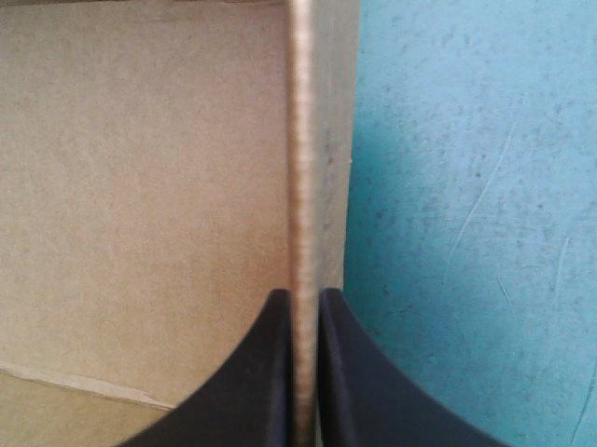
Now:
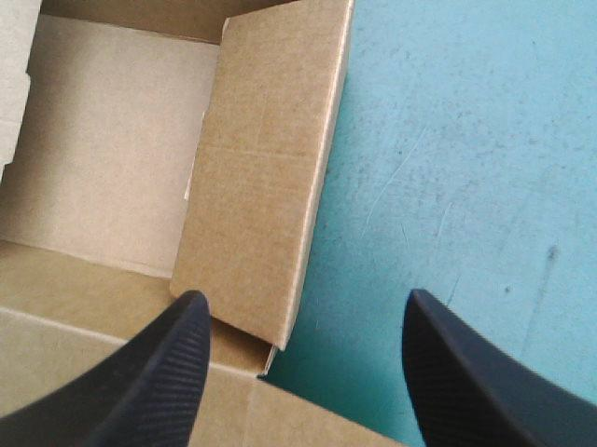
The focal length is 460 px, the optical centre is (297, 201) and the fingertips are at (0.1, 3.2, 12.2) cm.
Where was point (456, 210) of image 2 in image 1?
[578, 250]
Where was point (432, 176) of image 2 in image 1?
[532, 203]
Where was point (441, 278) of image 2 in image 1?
[572, 356]
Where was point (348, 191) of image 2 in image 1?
[411, 239]
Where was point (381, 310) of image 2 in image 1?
[487, 411]
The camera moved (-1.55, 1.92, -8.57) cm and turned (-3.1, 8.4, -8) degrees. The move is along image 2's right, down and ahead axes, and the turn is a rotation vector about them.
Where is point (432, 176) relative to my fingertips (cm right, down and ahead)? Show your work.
Same point in image 1: (532, 203)
Lens distortion: small
Corrected for the turn = (532, 203) rotated by (3.1, -8.4, 8) degrees = (452, 205)
Disparity in y = 205 - 176 = 29 px
Pixels from centre = 205 - 201 = 4 px
Depth = (focal length × move down - pixels from centre × move ahead) / disparity = (460 × 1.92 - 4 × (-8.57)) / 29 = (883.2 - (-34.28)) / 29 = 917.48 / 29 = 31.6 cm
Right of the camera = (x - centre x) × depth / focal length = (432 - 297) × 31.6 / 460 = 9.3 cm
Down from the camera = (y - centre y) × depth / focal length = (176 - 201) × 31.6 / 460 = -1.7 cm
Offset = (right, down, depth) - fingertips = (9.3, -1.7, 31.6) - (0.1, 3.2, 12.2) = (9.2, -4.9, 19.4) cm
Would closing now pinch that exact spot? no
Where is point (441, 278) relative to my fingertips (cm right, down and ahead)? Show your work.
Same point in image 1: (572, 356)
Lens distortion: small
Corrected for the turn = (572, 356) rotated by (3.1, -8.4, 8) degrees = (464, 348)
Disparity in y = 348 - 278 = 70 px
Pixels from centre = 348 - 201 = 147 px
Depth = (focal length × move down - pixels from centre × move ahead) / disparity = (460 × 1.92 - 147 × (-8.57)) / 70 = (883.2 - (-1259.79)) / 70 = 2142.99 / 70 = 30.6 cm
Right of the camera = (x - centre x) × depth / focal length = (441 - 297) × 30.6 / 460 = 9.6 cm
Down from the camera = (y - centre y) × depth / focal length = (278 - 201) × 30.6 / 460 = 5.1 cm
Offset = (right, down, depth) - fingertips = (9.6, 5.1, 30.6) - (0.1, 3.2, 12.2) = (9.5, 1.9, 18.4) cm
Would closing now pinch that exact spot? no
